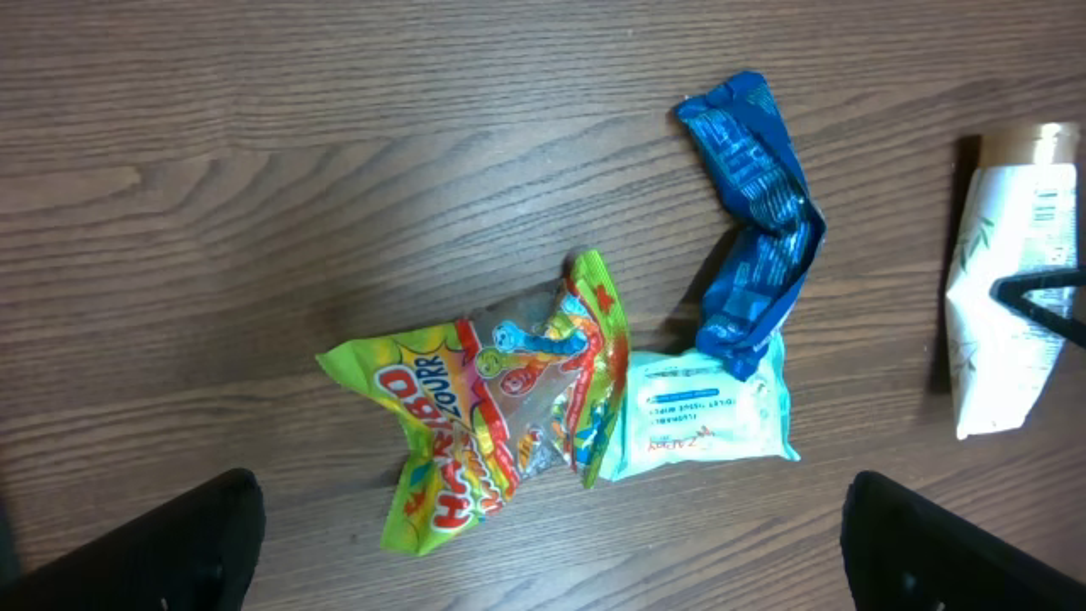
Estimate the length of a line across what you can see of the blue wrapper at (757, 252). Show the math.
True size ~ 16.7 cm
Edge pixels: (742, 74), (766, 351)
Apparent size = sqrt((766 - 742)**2 + (351 - 74)**2) = 278 px
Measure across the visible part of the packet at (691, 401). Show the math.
True size ~ 6.6 cm
Edge pixels: (686, 352), (698, 460)
Apparent size = sqrt((698 - 686)**2 + (460 - 352)**2) = 109 px
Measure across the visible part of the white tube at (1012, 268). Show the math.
True size ~ 20.6 cm
Edge pixels: (985, 432), (1036, 126)
Apparent size = sqrt((1036 - 985)**2 + (432 - 126)**2) = 310 px
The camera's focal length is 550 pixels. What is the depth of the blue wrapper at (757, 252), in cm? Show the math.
Depth = focal length * true size / apparent size = 550 * 16.7 / 278 = 33.0 cm
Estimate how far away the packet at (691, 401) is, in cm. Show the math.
Depth = focal length * true size / apparent size = 550 * 6.6 / 109 = 33.3 cm
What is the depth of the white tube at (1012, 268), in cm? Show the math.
Depth = focal length * true size / apparent size = 550 * 20.6 / 310 = 36.5 cm
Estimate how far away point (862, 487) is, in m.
0.085
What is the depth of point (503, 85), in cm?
31.7
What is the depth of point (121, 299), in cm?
29.3
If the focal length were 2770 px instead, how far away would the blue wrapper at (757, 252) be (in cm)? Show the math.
Depth = focal length * true size / apparent size = 2770 * 16.7 / 278 = 166.4 cm
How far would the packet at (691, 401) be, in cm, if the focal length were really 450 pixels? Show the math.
Depth = focal length * true size / apparent size = 450 * 6.6 / 109 = 27.2 cm
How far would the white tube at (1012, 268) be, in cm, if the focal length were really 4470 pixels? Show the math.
Depth = focal length * true size / apparent size = 4470 * 20.6 / 310 = 297.0 cm
